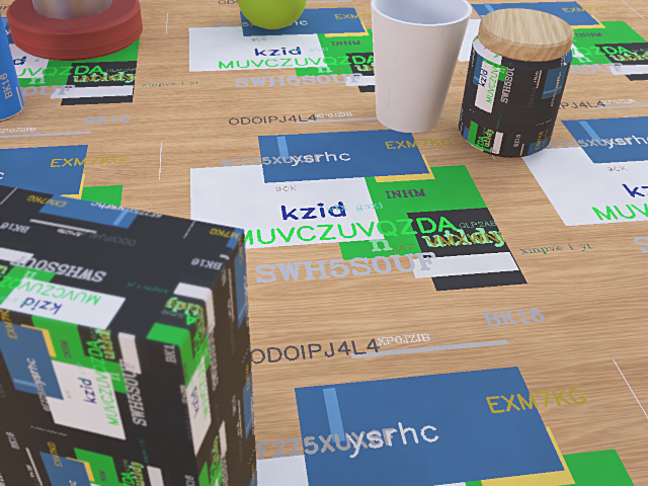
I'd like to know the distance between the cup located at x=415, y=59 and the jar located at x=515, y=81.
Approx. 3.4 inches
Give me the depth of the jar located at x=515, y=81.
Approx. 23.6 inches
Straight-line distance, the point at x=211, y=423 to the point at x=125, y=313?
Approx. 2.3 inches
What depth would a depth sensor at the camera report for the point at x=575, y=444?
Approx. 16.5 inches
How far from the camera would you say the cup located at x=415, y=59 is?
Approx. 24.5 inches
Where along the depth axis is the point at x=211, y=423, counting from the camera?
Approx. 9.7 inches
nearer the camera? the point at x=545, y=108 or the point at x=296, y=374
The point at x=296, y=374
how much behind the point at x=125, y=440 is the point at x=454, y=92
Approx. 19.9 inches
